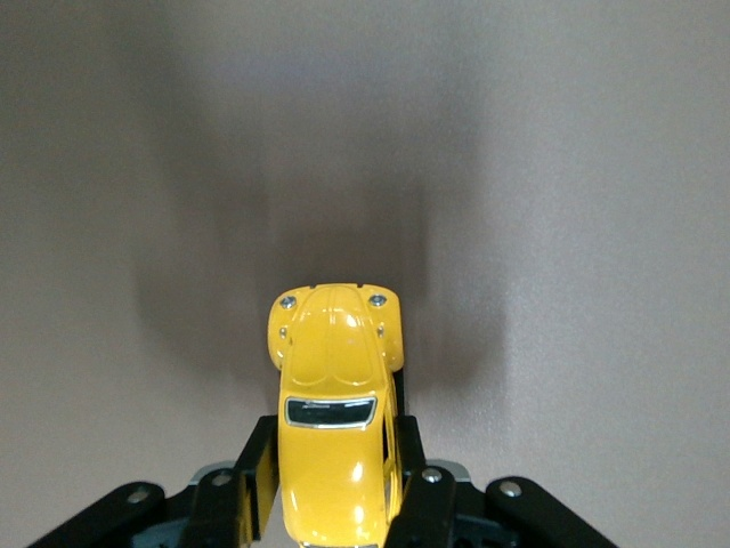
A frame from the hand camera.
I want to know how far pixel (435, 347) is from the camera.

approximately 164 mm

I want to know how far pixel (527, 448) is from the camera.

approximately 166 mm

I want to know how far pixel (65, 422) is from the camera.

approximately 181 mm

